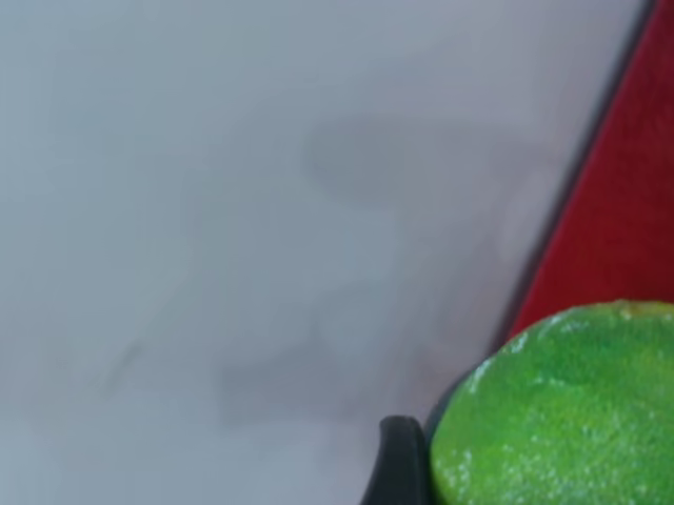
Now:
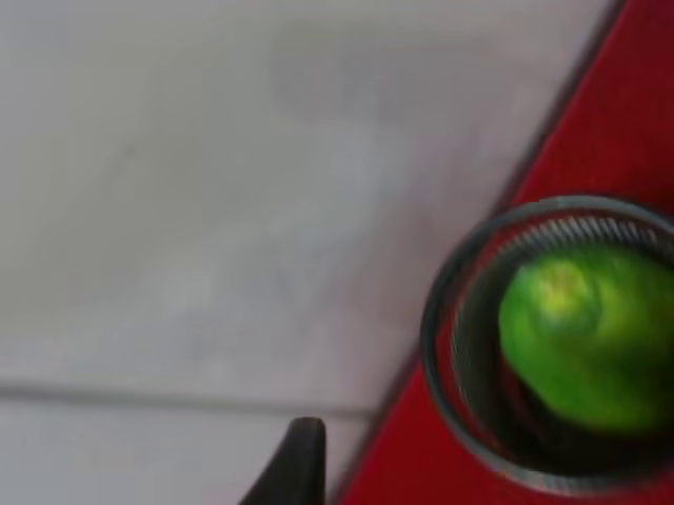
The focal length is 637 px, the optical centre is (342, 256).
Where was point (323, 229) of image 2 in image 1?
[330, 354]
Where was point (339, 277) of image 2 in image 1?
[347, 399]
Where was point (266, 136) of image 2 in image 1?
[274, 270]
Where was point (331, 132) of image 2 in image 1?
[333, 264]
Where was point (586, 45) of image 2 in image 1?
[564, 174]
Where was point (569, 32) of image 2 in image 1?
[548, 163]
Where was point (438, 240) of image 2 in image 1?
[440, 359]
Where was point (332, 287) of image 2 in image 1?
[340, 409]
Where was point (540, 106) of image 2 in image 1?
[527, 231]
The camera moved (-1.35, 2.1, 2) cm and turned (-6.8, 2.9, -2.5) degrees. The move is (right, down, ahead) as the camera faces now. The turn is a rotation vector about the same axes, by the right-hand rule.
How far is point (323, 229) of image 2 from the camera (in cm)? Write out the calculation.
In image 1: (330, 354)
Lens distortion: small
Corrected for the turn = (330, 354) rotated by (6.8, -2.9, 2.5) degrees = (295, 276)
Shift in y = 276 − 229 = 47 px
Pixels from centre = 276 − 256 = 20 px
Depth = (focal length × move down − pixels from centre × move ahead) / shift = (637 × 2.1 − 20 × 2) / 47 = (1337.7 − 40) / 47 = 1297.7 / 47 = 27.6 cm
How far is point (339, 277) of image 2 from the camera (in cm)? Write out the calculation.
In image 1: (347, 399)
Lens distortion: small
Corrected for the turn = (347, 399) rotated by (6.8, -2.9, 2.5) degrees = (310, 321)
Shift in y = 321 − 277 = 44 px
Pixels from centre = 321 − 256 = 65 px
Depth = (focal length × move down − pixels from centre × move ahead) / shift = (637 × 2.1 − 65 × 2) / 44 = (1337.7 − 130) / 44 = 1207.7 / 44 = 27.4 cm
